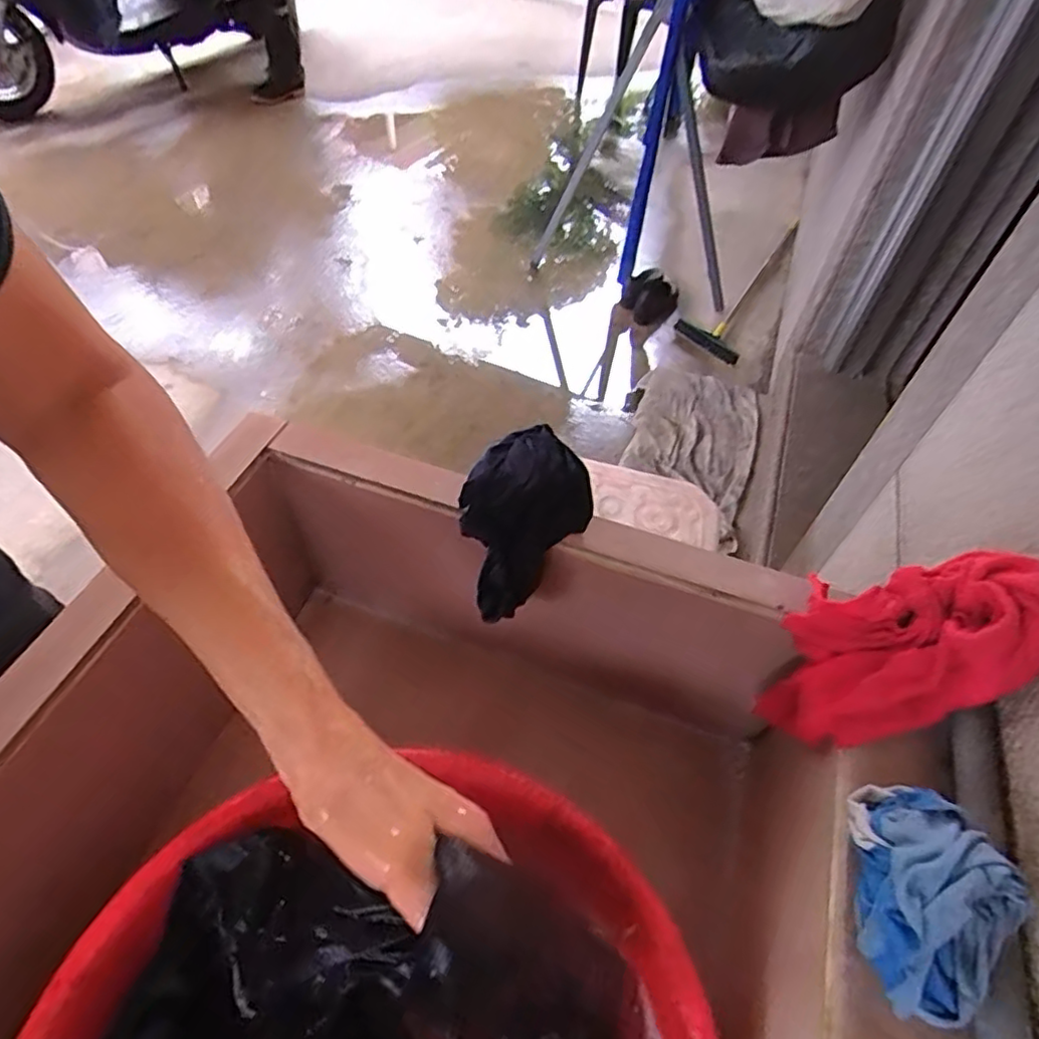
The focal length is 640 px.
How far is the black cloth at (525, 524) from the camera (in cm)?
46.0
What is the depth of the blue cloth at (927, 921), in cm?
30.5
